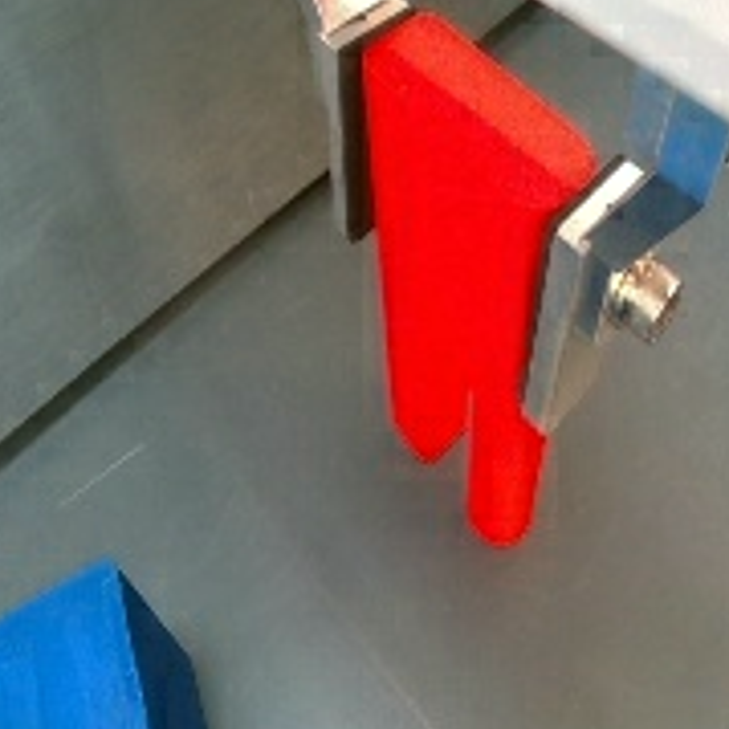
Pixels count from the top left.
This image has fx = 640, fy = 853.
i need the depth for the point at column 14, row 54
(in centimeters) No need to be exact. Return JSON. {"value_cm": 22}
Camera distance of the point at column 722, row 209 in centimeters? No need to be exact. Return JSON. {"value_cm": 24}
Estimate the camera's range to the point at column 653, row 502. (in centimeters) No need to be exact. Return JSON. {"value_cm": 19}
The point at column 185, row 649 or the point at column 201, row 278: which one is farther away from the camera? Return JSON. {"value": "point at column 201, row 278"}
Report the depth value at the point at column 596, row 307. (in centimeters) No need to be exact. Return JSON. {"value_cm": 11}
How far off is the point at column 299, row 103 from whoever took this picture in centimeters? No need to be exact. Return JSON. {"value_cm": 26}
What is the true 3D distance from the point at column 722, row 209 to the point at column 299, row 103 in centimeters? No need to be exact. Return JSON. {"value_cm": 17}
